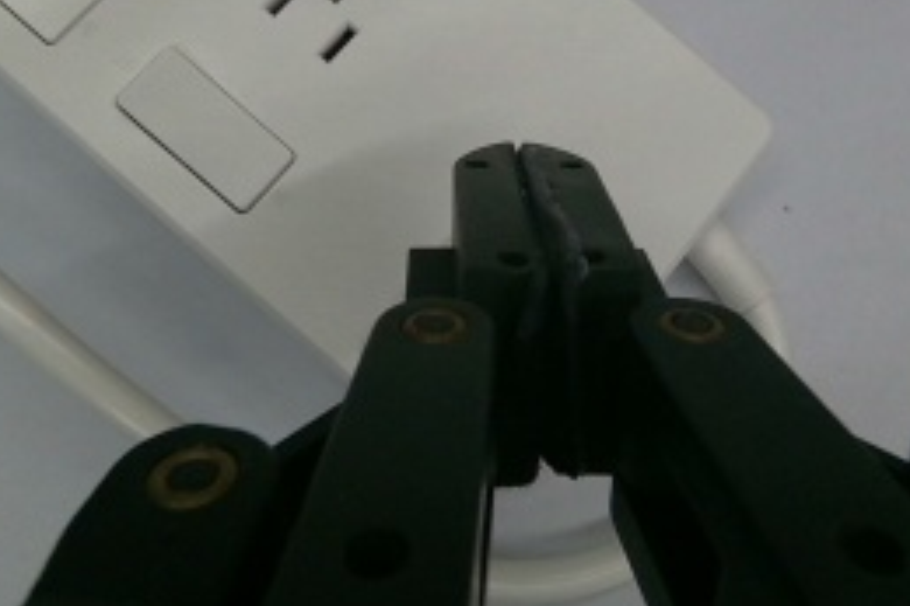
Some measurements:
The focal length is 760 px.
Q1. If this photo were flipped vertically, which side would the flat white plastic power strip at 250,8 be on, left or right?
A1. Left

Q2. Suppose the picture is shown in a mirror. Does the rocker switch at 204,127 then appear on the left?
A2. No

